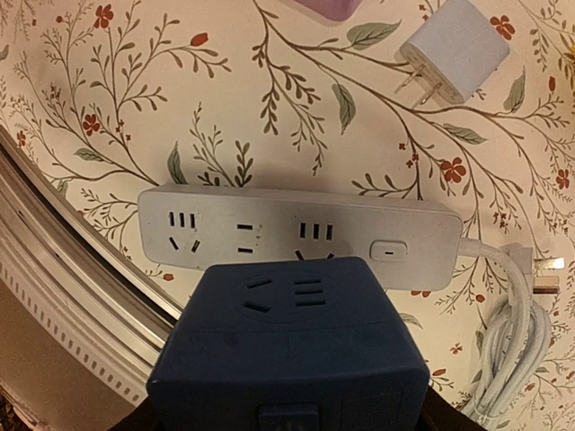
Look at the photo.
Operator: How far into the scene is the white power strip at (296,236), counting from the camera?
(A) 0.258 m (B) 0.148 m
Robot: (B)
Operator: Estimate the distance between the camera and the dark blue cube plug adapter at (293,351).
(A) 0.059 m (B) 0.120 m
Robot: (A)
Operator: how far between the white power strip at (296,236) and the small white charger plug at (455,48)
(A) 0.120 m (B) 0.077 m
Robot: (A)
